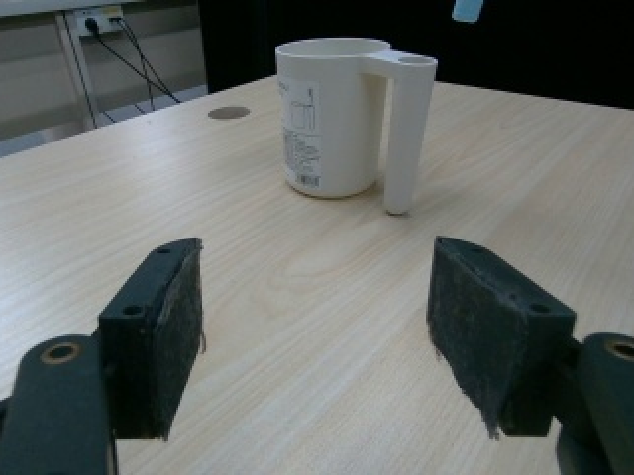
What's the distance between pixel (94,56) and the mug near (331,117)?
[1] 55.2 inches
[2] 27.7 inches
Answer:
[1] 55.2 inches
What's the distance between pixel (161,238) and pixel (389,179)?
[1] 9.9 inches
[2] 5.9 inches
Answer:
[2] 5.9 inches
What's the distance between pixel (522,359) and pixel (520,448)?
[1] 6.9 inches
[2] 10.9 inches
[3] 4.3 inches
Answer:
[3] 4.3 inches
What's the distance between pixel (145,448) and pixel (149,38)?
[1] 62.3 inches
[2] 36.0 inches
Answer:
[1] 62.3 inches
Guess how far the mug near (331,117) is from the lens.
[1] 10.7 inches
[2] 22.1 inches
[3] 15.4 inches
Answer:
[1] 10.7 inches
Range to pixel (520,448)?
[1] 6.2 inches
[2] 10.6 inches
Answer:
[1] 6.2 inches
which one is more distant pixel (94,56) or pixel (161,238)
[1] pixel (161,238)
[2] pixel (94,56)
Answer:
[2] pixel (94,56)
